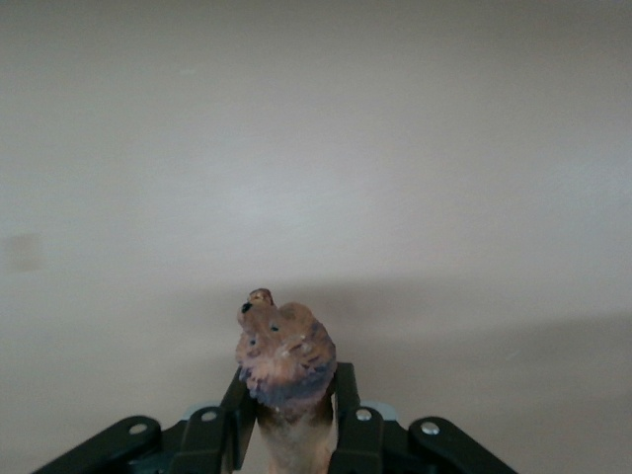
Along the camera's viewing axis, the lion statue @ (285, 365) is 12 centimetres out.
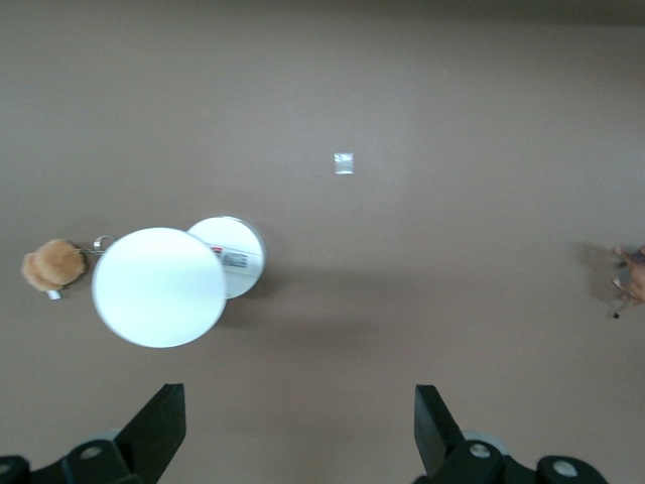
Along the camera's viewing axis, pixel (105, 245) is 58 centimetres out.
